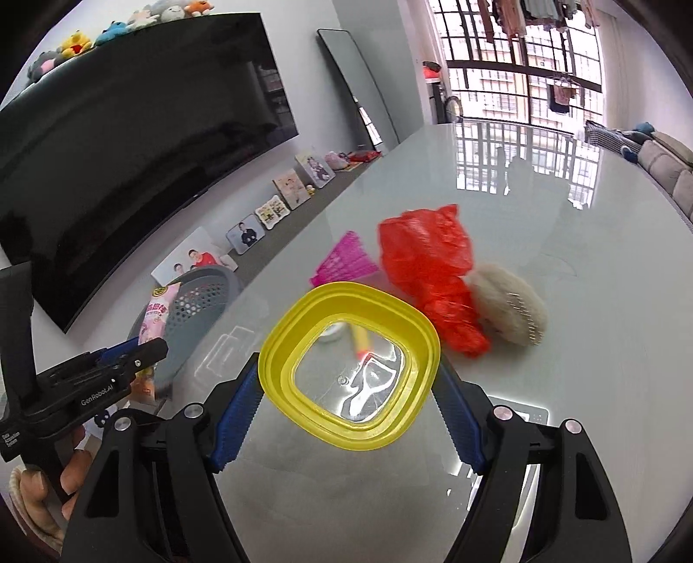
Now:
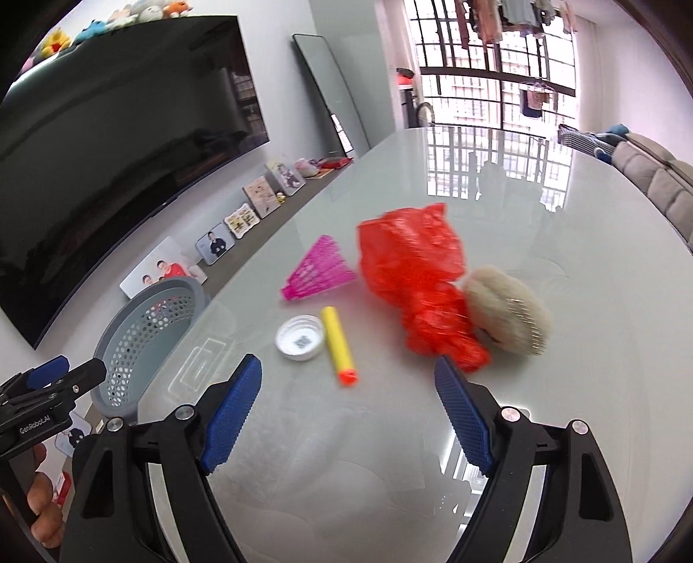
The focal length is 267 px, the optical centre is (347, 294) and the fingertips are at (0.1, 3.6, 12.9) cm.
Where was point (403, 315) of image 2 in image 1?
[416, 304]
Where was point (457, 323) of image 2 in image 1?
[462, 313]
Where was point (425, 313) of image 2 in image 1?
[434, 303]
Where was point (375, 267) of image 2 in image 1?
[393, 261]
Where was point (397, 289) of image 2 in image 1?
[411, 281]
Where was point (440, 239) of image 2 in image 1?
[451, 238]
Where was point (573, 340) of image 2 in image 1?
[572, 334]
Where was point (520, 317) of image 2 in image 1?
[517, 309]
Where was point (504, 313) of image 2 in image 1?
[503, 305]
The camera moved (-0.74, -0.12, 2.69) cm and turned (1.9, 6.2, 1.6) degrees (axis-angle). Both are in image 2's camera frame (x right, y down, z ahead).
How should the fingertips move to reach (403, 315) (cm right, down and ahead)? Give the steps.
Same point in image 1: (416, 304)
Lens distortion: small
Corrected for the turn = (416, 304) rotated by (-1.9, -6.2, -1.6) degrees = (386, 311)
Parallax in x = 386 − 403 = -17 px
Pixels from centre = 386 − 347 = 39 px
Depth = (focal length × move right − pixels from centre × move ahead) / parallax = (267 × (-0.74) − 39 × 2.69) / (-17) = (-197.58 − 104.91) / (-17) = -302.49 / (-17) = 17.8 cm
Right of the camera = (x − centre x) × depth / focal length = (403 − 347) × 17.8 / 267 = 3.7 cm
Down from the camera = (y − centre y) × depth / focal length = (315 − 294) × 17.8 / 267 = 1.4 cm
Offset = (right, down, depth) − fingertips = (3.7, 1.4, 17.8) − (0.1, 3.6, 12.9) = (3.6, -2.2, 4.9) cm
Between the fingers? no
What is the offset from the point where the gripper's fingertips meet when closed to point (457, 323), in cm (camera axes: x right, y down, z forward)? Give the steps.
Same point in image 1: (462, 313)
Lens distortion: small
Corrected for the turn = (462, 313) rotated by (-1.9, -6.2, -1.6) degrees = (430, 318)
Parallax in x = 430 − 457 = -27 px
Pixels from centre = 430 − 347 = 83 px
Depth = (focal length × move right − pixels from centre × move ahead) / parallax = (267 × (-0.74) − 83 × 2.69) / (-27) = (-197.58 − 223.27) / (-27) = -420.85 / (-27) = 15.6 cm
Right of the camera ≈ 6.9 cm
Down from the camera ≈ 1.8 cm
Offset = (right, down, depth) − fingertips = (6.9, 1.8, 15.6) − (0.1, 3.6, 12.9) = (6.8, -1.8, 2.7) cm
Between the fingers? no
